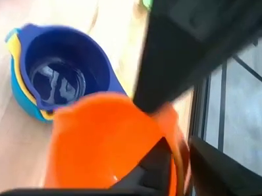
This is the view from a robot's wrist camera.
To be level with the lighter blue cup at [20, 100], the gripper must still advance 7 centimetres.
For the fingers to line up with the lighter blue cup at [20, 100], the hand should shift 13 centimetres to the left.
